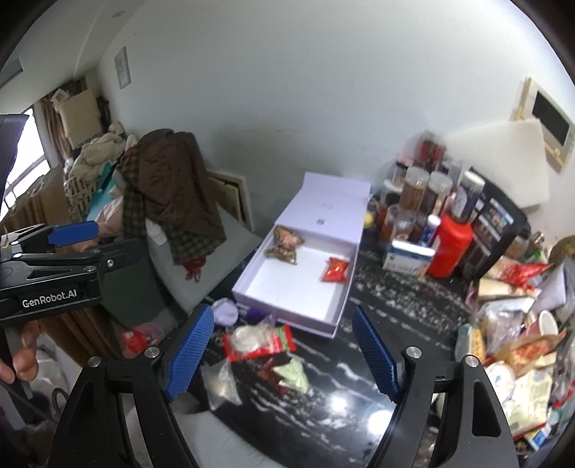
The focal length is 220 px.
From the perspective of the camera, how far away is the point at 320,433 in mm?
276

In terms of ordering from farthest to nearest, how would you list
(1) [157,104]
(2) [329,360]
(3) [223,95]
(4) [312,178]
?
(1) [157,104], (3) [223,95], (4) [312,178], (2) [329,360]

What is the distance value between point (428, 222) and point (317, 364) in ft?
1.31

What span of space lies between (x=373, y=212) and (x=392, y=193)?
0.320ft

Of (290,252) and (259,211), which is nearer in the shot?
(290,252)

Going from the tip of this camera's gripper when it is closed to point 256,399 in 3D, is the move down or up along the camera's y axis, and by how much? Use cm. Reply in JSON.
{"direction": "down", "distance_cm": 24.0}

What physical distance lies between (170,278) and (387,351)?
0.97 meters

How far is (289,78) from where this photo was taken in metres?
0.61

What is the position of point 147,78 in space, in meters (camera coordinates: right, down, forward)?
(-0.952, -1.166, 0.987)

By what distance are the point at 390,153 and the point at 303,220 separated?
1.171 feet

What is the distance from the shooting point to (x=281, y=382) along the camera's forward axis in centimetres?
33.7

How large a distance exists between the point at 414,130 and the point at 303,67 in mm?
406

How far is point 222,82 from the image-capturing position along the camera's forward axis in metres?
0.76

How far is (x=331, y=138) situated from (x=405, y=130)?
256mm

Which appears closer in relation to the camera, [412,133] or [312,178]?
[412,133]

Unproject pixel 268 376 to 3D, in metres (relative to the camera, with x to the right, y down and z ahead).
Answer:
(-0.028, 0.241, 0.358)

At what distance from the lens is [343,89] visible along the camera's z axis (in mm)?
541

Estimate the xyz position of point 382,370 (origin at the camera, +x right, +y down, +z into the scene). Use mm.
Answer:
(40, 50, 72)

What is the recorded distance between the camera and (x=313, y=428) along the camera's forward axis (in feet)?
0.93

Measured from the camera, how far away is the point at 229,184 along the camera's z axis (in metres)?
1.15

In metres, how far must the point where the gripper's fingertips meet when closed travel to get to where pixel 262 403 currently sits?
0.32

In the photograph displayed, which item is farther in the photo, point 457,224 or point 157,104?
point 157,104

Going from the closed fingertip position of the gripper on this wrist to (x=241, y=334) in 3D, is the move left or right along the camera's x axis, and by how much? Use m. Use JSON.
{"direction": "left", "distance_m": 0.083}

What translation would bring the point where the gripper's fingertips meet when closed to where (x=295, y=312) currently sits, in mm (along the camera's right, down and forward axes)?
(22, 87, 267)

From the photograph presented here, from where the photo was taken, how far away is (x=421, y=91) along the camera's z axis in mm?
407

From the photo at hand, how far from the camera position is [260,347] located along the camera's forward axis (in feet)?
1.27

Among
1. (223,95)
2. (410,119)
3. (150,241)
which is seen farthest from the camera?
(150,241)
